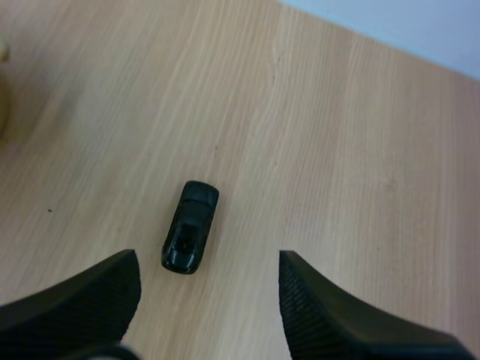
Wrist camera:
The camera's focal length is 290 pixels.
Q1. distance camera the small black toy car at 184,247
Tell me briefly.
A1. I'd estimate 19.7 cm.

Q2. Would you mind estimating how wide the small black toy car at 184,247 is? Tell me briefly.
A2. 2.6 cm

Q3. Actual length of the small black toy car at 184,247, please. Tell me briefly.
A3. About 6.6 cm.

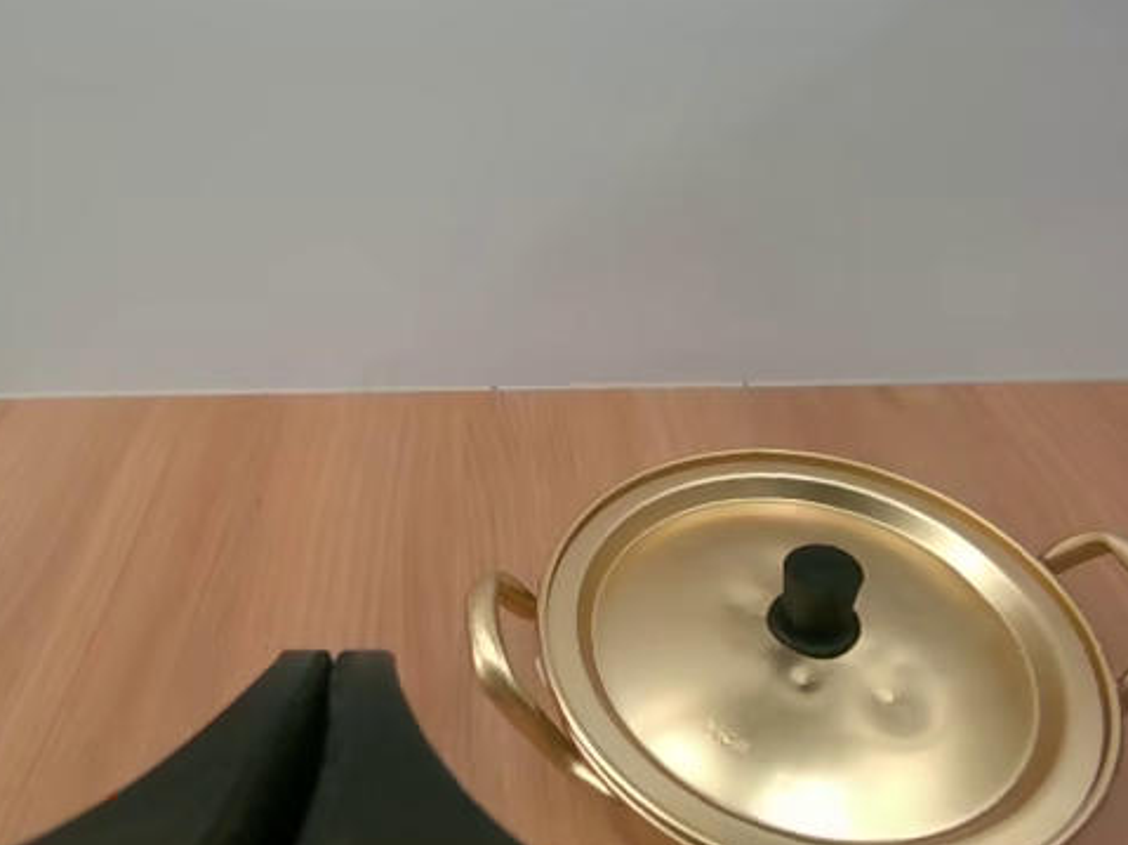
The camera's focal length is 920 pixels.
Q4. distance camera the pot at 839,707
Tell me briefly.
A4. I'd estimate 26.6 cm.

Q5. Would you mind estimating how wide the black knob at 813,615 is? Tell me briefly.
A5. 2.2 cm

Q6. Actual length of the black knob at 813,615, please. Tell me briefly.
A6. About 3.4 cm.

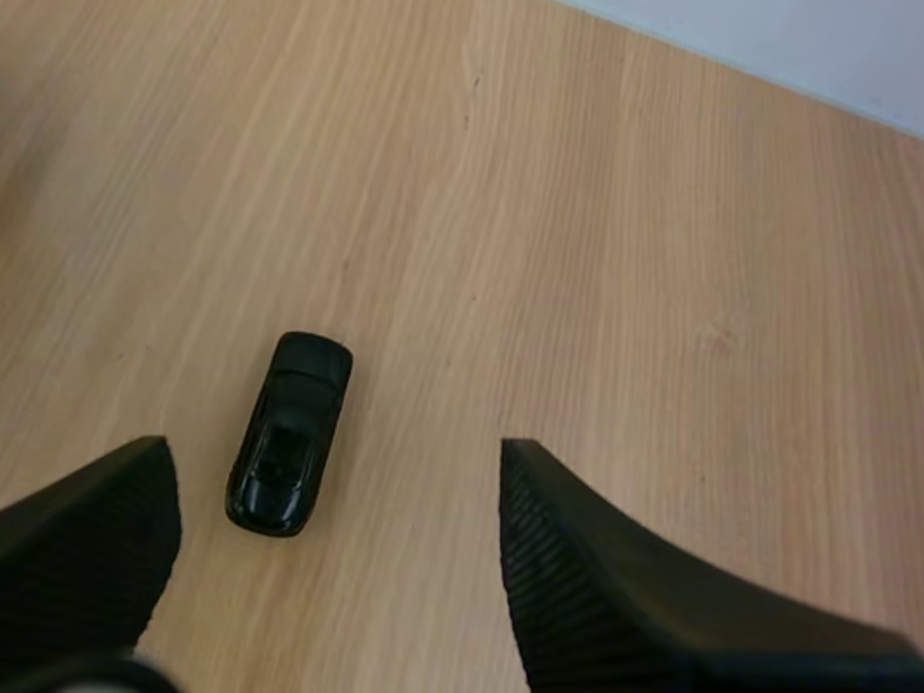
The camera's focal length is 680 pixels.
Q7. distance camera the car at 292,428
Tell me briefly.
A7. I'd estimate 21.3 cm.

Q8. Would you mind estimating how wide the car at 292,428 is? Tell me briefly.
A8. 2.7 cm

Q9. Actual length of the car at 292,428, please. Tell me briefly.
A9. About 6.6 cm.

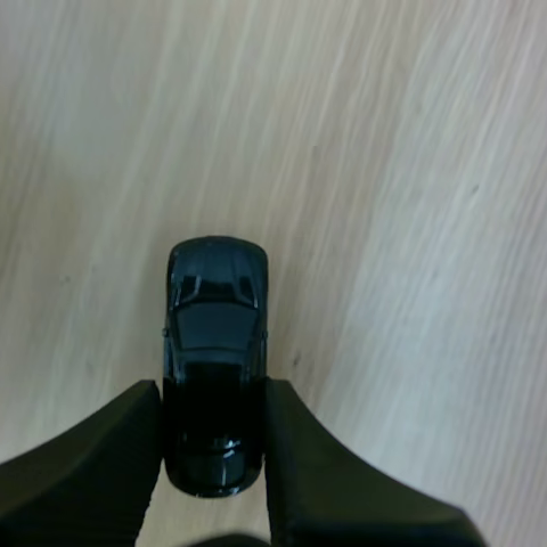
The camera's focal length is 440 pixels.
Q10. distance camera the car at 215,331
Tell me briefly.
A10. I'd estimate 11.2 cm.

